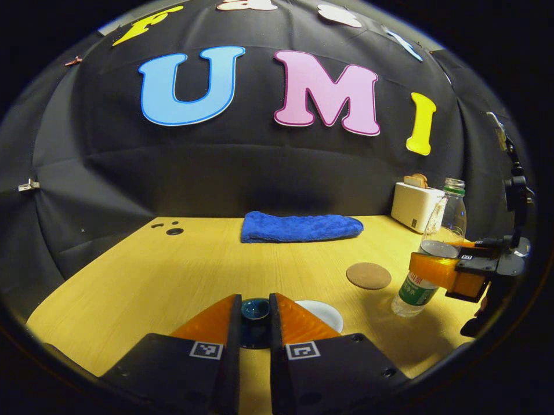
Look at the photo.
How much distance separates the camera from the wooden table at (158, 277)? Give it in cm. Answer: 26.5 cm
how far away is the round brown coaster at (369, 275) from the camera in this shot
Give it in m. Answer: 0.297 m
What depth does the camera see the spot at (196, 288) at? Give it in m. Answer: 0.256 m
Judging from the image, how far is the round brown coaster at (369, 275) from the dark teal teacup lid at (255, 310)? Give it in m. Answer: 0.271 m
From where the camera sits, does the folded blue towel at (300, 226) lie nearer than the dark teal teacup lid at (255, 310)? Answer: nope
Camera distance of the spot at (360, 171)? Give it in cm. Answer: 56.1 cm
